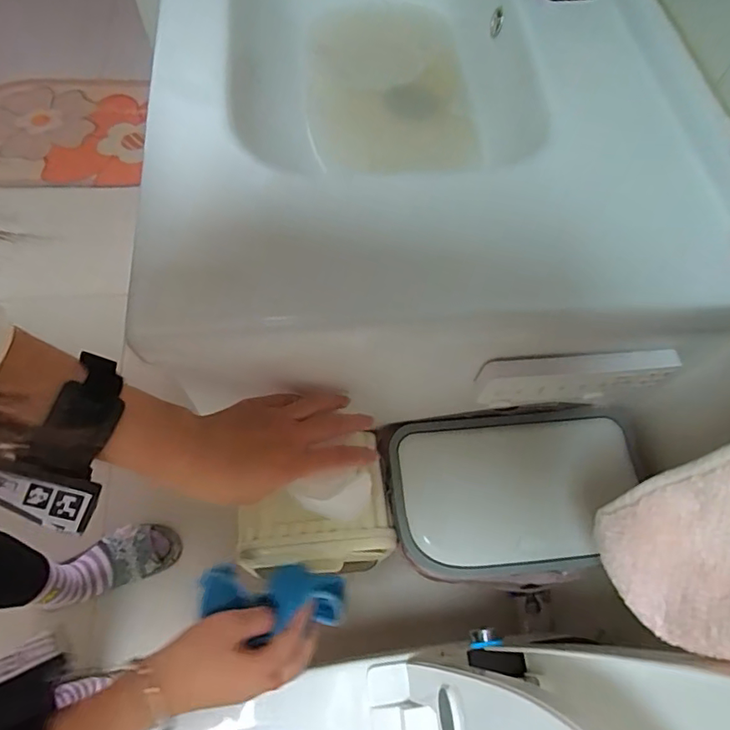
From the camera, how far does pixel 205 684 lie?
366 millimetres

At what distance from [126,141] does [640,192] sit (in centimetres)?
140.5

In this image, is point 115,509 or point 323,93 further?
point 115,509

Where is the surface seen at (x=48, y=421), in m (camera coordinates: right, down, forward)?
(-0.187, 0.033, 0.310)

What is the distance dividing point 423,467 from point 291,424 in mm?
189

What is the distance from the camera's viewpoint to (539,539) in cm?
51.7

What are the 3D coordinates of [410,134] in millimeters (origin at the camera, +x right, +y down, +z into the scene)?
(56, -284, 646)

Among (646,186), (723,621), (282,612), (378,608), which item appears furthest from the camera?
(378,608)

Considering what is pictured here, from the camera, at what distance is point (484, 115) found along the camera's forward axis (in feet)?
1.969

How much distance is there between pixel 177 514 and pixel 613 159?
96.4 cm

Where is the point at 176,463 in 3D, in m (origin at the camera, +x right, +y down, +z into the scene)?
(-0.123, 0.065, 0.343)

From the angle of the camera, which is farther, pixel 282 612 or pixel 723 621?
pixel 282 612

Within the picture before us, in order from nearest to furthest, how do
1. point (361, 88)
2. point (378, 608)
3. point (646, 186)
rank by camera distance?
point (646, 186), point (361, 88), point (378, 608)

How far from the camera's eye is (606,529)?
1.036ft

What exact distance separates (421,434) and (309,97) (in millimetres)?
434

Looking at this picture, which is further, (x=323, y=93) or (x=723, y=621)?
(x=323, y=93)

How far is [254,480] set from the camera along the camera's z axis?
14.61 inches

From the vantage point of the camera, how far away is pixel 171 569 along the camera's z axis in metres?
1.042

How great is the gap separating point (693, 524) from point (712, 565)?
0.024 metres

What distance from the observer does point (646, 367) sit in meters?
0.443

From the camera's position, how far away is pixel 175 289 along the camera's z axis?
35.8 cm

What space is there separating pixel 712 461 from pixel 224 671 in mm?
341

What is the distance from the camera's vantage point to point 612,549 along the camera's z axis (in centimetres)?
32.0
